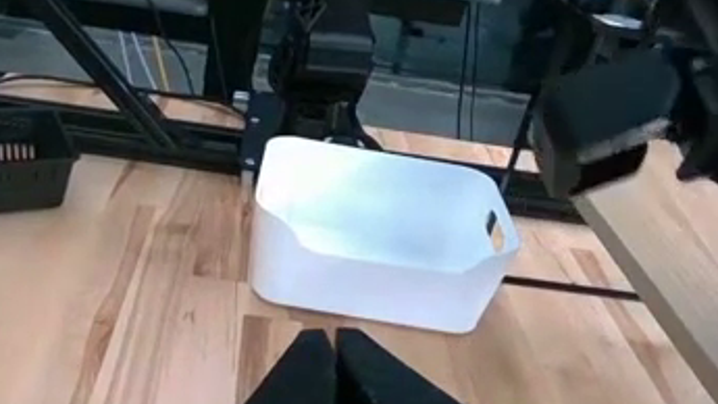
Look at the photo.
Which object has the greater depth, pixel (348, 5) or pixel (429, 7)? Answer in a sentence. It would be pixel (429, 7).
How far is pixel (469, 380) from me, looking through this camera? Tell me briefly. Approximately 48 cm.
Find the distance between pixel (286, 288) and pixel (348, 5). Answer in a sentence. It's about 26 cm.
